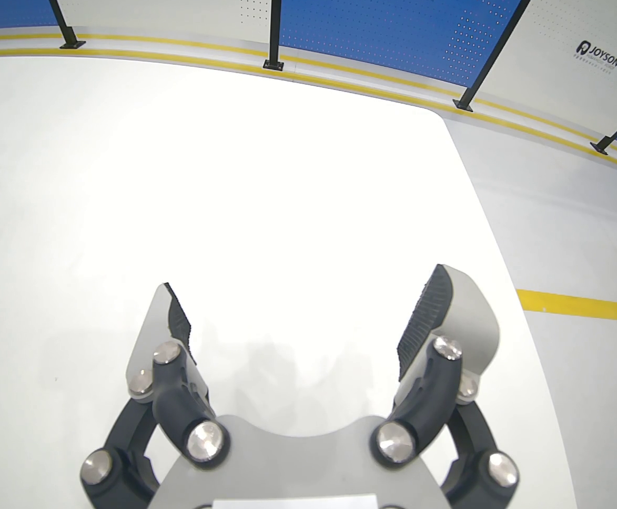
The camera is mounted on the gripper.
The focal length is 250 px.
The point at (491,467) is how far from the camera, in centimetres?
5.8cm.

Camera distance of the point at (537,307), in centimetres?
118.2cm.

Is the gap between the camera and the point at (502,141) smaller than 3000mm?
Yes.

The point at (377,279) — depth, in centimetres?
23.4cm.

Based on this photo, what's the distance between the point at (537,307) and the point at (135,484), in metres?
1.609m.

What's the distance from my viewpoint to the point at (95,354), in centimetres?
17.0cm.

